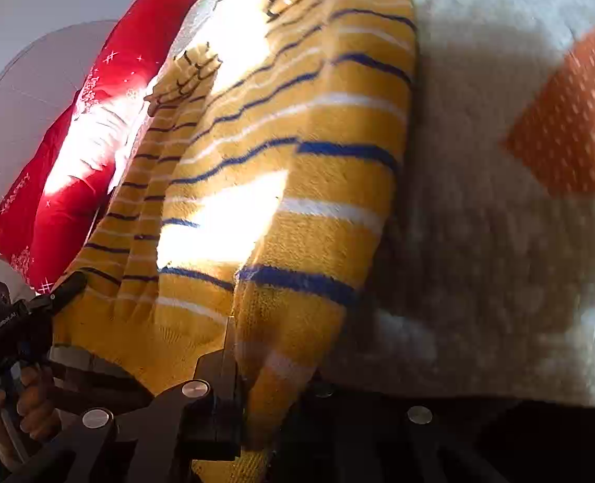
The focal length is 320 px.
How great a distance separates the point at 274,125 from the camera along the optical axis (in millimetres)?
162

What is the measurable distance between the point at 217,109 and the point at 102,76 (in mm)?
577

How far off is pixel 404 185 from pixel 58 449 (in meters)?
0.139

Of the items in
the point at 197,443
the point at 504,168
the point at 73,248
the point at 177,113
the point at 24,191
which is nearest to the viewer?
the point at 197,443

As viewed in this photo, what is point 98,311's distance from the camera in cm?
23.4

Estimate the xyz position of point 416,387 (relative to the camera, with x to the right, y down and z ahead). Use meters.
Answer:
(0.042, 0.048, 0.095)

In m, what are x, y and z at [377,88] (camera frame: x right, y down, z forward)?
(0.030, -0.054, 0.103)

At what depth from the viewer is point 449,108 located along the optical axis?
110 mm

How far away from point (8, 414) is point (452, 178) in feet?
1.242

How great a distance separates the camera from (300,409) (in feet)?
0.274

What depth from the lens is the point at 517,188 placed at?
0.084 m

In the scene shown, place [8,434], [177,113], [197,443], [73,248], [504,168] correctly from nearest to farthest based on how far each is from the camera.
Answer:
[197,443], [504,168], [8,434], [177,113], [73,248]

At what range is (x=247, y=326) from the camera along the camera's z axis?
0.095 metres

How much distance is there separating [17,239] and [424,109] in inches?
40.27

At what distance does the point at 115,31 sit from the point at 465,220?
904 mm

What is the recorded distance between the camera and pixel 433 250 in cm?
10.2

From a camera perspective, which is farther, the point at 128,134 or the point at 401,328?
the point at 128,134

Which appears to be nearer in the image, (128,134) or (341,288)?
(341,288)

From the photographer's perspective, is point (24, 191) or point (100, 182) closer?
point (100, 182)

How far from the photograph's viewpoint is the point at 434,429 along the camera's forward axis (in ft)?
0.223

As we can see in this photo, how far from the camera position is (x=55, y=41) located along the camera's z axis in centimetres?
111.7

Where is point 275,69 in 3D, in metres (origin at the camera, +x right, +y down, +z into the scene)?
(-0.011, -0.113, 0.188)
